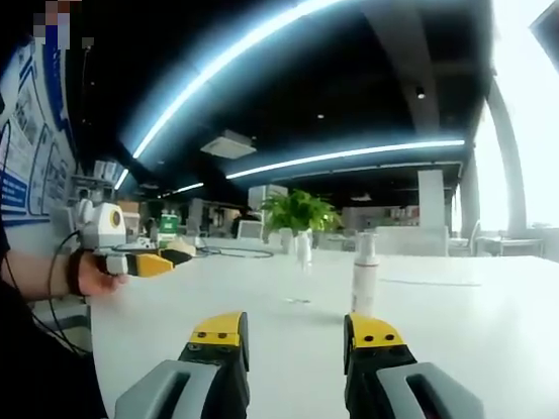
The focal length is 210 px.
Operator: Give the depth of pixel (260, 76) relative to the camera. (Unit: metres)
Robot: around 2.35m
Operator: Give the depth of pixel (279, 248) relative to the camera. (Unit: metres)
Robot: around 1.30m
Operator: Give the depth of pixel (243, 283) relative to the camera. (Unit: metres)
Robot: around 0.45m
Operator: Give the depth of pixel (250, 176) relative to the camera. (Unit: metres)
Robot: around 5.27m
